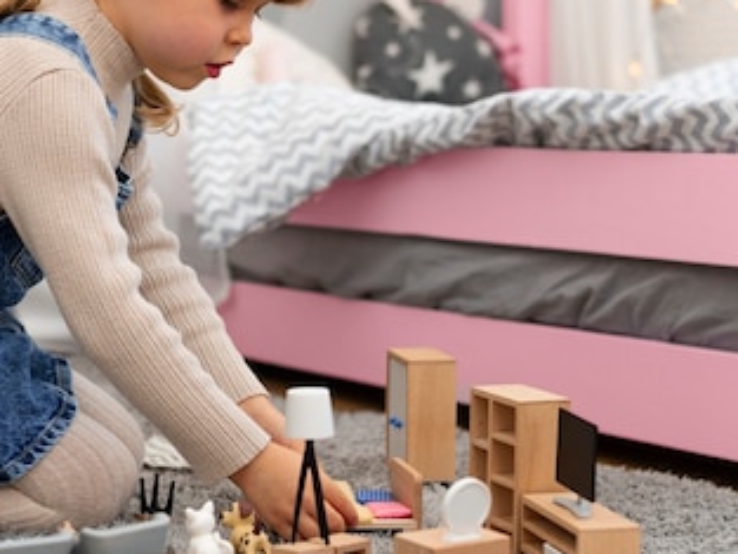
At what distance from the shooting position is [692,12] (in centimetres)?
289

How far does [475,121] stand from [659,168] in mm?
236

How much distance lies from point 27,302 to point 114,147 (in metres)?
1.03

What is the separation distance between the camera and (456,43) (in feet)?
9.08

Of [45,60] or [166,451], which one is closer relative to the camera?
[45,60]

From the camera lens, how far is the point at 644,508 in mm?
1416

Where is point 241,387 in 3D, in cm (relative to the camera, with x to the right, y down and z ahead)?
(-11, 9, 142)

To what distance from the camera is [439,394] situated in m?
1.47

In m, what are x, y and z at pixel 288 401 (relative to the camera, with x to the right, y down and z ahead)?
(-0.05, 0.08, 1.11)

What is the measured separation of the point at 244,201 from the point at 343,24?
0.89 m

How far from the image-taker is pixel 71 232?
1.20m

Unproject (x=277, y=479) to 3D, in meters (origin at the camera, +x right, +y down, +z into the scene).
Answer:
(-0.07, 0.15, 1.21)

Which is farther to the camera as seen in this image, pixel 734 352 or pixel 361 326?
pixel 361 326

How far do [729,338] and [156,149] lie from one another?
3.04 feet

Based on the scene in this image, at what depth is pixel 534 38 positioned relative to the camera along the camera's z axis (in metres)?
2.88

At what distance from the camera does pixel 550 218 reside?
5.87ft

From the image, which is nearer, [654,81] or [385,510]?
[385,510]

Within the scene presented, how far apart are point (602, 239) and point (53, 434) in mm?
663

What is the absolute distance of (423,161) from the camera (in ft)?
6.40

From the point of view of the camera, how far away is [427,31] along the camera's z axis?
2791 millimetres

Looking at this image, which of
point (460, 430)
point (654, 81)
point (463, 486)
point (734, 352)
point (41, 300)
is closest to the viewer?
point (463, 486)

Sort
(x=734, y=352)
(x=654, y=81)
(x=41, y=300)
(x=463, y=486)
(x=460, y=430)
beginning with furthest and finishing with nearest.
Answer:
1. (x=654, y=81)
2. (x=41, y=300)
3. (x=460, y=430)
4. (x=734, y=352)
5. (x=463, y=486)

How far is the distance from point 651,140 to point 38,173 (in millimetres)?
705
